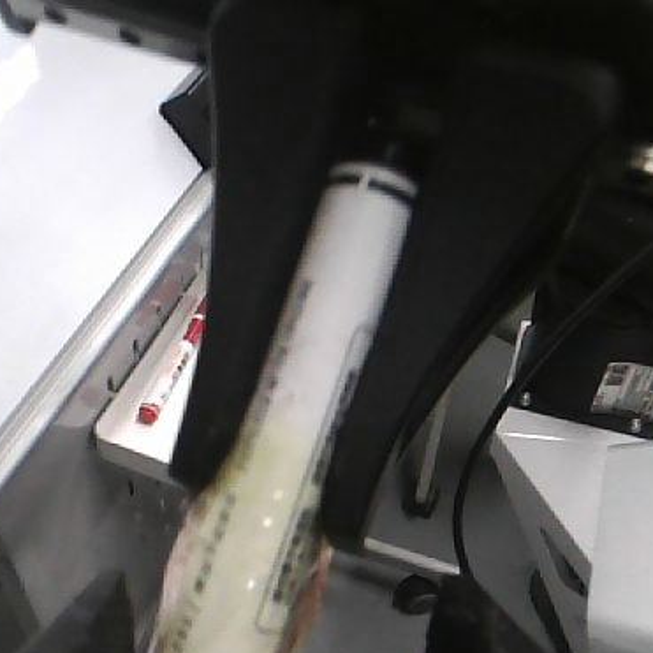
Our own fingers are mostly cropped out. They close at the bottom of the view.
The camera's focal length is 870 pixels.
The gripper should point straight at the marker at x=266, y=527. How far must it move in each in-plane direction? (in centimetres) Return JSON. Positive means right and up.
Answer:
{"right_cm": -0.2, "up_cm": 1.8}
